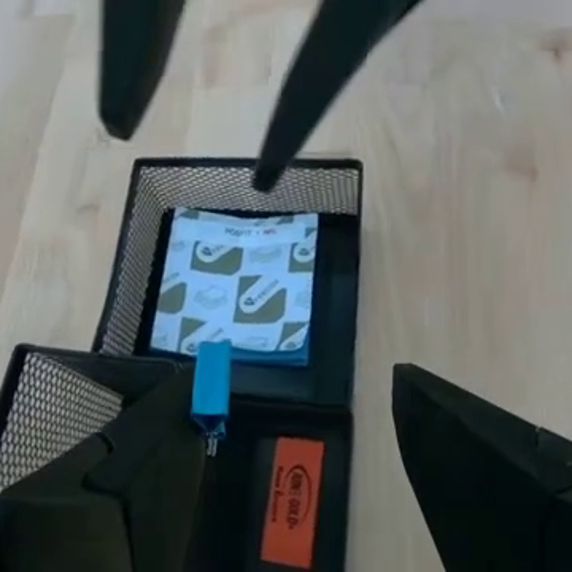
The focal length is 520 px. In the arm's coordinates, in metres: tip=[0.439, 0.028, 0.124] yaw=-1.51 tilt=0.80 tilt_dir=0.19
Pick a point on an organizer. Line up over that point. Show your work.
Organizer: pixel (339, 272)
Spot straight below the gripper: (309, 455)
Error right in the picture ≈ 0.019 m
Error up in the picture ≈ 0.086 m
Picture right, in the arm's axes = (cos(yaw), sin(yaw)) = (cos(-1.51), sin(-1.51)) = (0.061, -0.998)
Picture up, in the arm's axes = (-sin(yaw), cos(yaw)) = (0.998, 0.061)
Move = error right × picture right + error up × picture up = 0.019 × (0.061, -0.998) + 0.086 × (0.998, 0.061) = (0.087, -0.014) m
Goal = tip + move = (0.439, 0.028) + (0.087, -0.014) = (0.526, 0.014) m
Length of the move = √(0.087² + (-0.014)²) = 0.088 m
Lined up before the move (within 0.02 m)? 0.088 ≥ 0.02, so no
